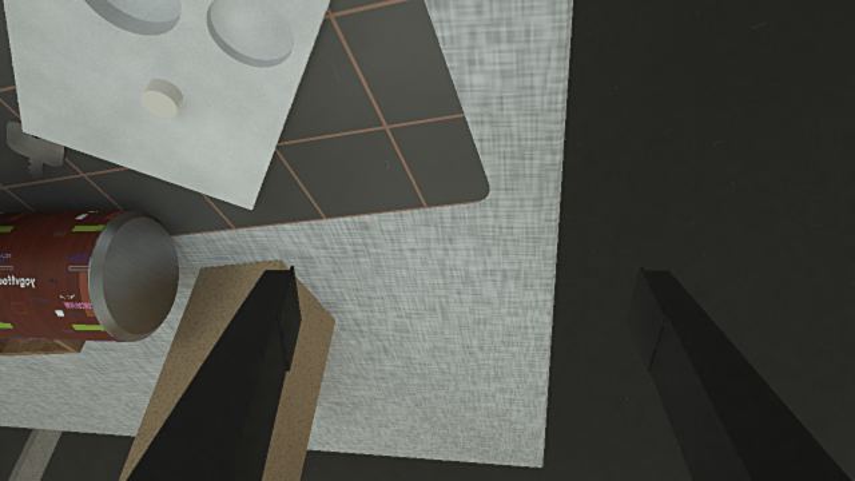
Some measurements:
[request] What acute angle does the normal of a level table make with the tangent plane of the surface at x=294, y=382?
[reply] 0 degrees
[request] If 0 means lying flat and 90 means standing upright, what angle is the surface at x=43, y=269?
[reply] 62 degrees
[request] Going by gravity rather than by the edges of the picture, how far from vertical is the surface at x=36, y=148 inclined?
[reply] 90 degrees
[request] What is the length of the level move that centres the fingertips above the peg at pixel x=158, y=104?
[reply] 151 mm
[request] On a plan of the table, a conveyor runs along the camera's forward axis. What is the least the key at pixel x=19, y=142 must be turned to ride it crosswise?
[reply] 60 degrees
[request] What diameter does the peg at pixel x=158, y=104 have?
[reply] 15 mm
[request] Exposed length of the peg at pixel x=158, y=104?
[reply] 7 mm
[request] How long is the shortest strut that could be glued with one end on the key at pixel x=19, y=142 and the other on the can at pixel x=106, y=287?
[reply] 20 mm
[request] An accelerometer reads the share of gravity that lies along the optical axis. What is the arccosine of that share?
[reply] 55 degrees
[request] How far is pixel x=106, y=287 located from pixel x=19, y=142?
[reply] 87 mm
